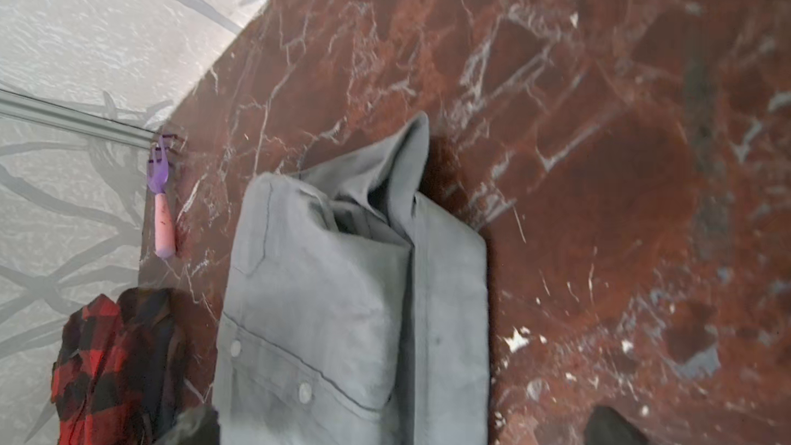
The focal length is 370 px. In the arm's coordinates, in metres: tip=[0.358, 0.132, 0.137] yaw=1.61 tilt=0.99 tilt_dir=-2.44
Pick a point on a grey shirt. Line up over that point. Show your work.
Grey shirt: at (342, 325)
Where the gripper would land: (562, 369)
Gap right in the image ≈ -0.102 m
Gap up in the image ≈ 0.019 m
Image right, in the arm's axes = (cos(yaw), sin(yaw)) = (cos(1.61), sin(1.61)) = (-0.039, 0.999)
Image up, in the arm's axes = (-sin(yaw), cos(yaw)) = (-0.999, -0.039)
Move = gap right × image right + gap up × image up = -0.102 × (-0.039, 0.999) + 0.019 × (-0.999, -0.039) = (-0.015, -0.103) m
New position = tip + move = (0.358, 0.132) + (-0.015, -0.103) = (0.343, 0.029) m
Length of the move = √((-0.015)² + (-0.103)²) = 0.104 m
Already lined up (within 0.02 m)? 0.104 ≥ 0.02, so no
